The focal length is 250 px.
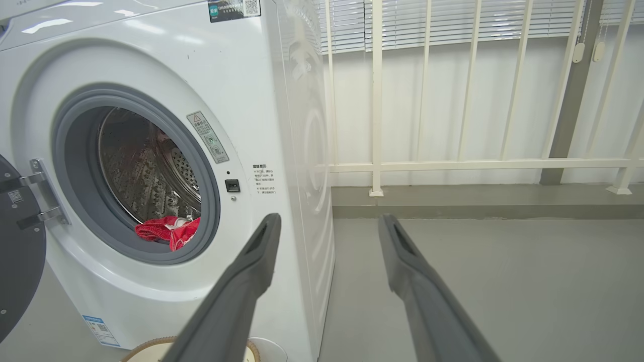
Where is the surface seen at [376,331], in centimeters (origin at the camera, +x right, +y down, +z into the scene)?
(13.6, 37.7, 59.8)

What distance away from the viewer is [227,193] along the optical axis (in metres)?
0.395

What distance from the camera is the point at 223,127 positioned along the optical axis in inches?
13.26

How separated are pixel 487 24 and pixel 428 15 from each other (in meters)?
0.233

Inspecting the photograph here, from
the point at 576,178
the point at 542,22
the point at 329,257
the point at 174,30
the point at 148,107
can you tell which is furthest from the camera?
the point at 576,178

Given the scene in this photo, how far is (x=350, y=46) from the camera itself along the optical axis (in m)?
1.000

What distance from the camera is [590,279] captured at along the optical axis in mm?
656

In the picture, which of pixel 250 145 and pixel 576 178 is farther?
pixel 576 178

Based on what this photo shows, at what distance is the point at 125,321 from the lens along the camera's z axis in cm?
53.1

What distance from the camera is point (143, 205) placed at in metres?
0.606

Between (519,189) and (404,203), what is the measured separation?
522 mm

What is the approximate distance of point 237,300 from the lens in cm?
6.8

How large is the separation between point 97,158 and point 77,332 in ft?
1.917

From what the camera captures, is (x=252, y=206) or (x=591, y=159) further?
(x=591, y=159)

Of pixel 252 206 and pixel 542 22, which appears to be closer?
pixel 252 206

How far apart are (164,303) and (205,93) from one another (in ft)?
1.409

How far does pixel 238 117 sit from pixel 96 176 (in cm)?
39.1

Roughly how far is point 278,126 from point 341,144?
2.733 feet

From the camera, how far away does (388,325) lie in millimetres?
610

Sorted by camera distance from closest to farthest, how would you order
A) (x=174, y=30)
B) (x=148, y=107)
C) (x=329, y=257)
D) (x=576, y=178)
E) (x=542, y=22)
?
(x=174, y=30) < (x=148, y=107) < (x=329, y=257) < (x=542, y=22) < (x=576, y=178)

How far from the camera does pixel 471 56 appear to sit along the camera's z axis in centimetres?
95.9

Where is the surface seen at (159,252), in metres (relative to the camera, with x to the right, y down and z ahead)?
(-0.316, 0.145, 0.474)

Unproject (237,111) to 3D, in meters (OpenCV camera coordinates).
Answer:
(-0.111, -0.088, 0.325)
